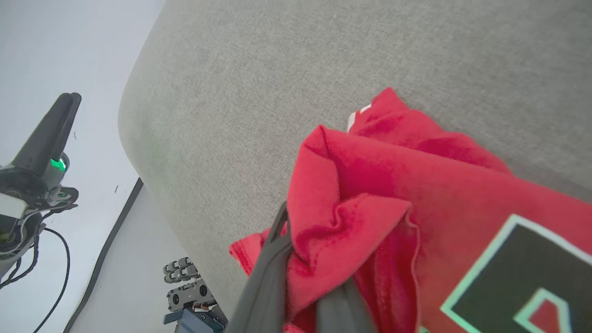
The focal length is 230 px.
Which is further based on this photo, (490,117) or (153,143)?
(153,143)

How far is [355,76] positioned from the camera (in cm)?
16.5

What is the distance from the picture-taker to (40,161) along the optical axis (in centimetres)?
25.5

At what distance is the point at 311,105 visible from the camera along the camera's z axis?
0.589ft

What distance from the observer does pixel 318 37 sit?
7.41 inches

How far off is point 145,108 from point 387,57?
1.074 feet

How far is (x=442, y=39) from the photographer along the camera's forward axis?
14.2 centimetres

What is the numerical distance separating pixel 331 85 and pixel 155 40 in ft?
1.078

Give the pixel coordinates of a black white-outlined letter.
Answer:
(522, 282)

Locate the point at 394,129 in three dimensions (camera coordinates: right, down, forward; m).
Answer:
(0.058, -0.020, 0.131)

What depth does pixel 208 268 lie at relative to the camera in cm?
23.4

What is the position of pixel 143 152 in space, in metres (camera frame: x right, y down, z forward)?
(-0.219, -0.018, 0.326)

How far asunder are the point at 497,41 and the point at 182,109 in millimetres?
291

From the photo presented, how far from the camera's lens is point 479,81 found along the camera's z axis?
12.9 centimetres

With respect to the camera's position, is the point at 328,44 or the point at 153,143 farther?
the point at 153,143

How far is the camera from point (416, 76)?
0.477 ft

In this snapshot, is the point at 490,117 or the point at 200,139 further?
the point at 200,139

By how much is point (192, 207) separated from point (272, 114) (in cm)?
14.0
